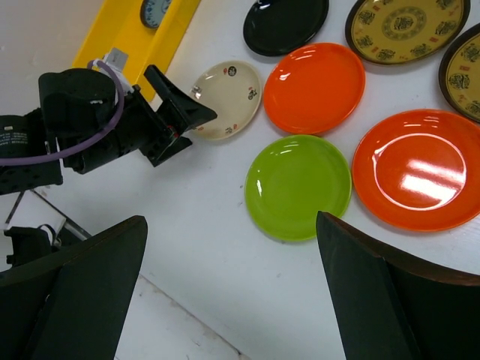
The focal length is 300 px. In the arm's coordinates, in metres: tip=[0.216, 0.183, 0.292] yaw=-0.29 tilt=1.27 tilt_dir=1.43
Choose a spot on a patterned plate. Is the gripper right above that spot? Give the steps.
Patterned plate: at (459, 74)
Spot straight below the gripper: (330, 264)
Gap right in the picture ≈ 0.183 m
Gap up in the picture ≈ 0.215 m
Picture right, in the arm's axes = (cos(yaw), sin(yaw)) = (cos(-0.29), sin(-0.29)) = (0.958, -0.286)
Picture up, in the arm's axes = (-sin(yaw), cos(yaw)) = (0.286, 0.958)
Move = gap right * picture right + gap up * picture up = 0.183 * (0.958, -0.286) + 0.215 * (0.286, 0.958) = (0.237, 0.154) m
New position = tip + move = (0.216, 0.183) + (0.237, 0.154) = (0.453, 0.337) m
Length of the move = sqrt(0.237^2 + 0.154^2) = 0.283 m
Lined up (within 0.02 m)? 0.283 >= 0.02, so no
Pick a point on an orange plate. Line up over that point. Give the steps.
Orange plate: at (417, 169)
Spot straight below the gripper: (330, 264)
Gap right in the picture ≈ 0.116 m
Gap up in the picture ≈ 0.105 m
Picture right, in the arm's axes = (cos(yaw), sin(yaw)) = (cos(-0.29), sin(-0.29)) = (0.958, -0.286)
Picture up, in the arm's axes = (-sin(yaw), cos(yaw)) = (0.286, 0.958)
Move = gap right * picture right + gap up * picture up = 0.116 * (0.958, -0.286) + 0.105 * (0.286, 0.958) = (0.141, 0.067) m
New position = tip + move = (0.216, 0.183) + (0.141, 0.067) = (0.357, 0.250) m
Length of the move = sqrt(0.141^2 + 0.067^2) = 0.156 m
Lined up before moving (within 0.02 m)? 0.156 >= 0.02, so no
